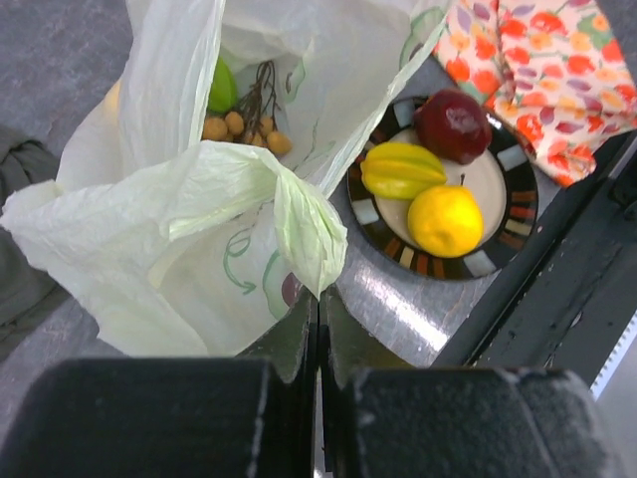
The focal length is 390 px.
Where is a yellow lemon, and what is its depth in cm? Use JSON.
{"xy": [445, 223], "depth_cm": 37.9}
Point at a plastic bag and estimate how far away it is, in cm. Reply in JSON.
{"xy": [180, 281], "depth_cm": 20.6}
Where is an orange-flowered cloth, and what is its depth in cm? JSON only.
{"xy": [540, 60], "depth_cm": 48.7}
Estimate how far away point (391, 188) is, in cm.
40.8
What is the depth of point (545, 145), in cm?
45.2
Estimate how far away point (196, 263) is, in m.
0.204
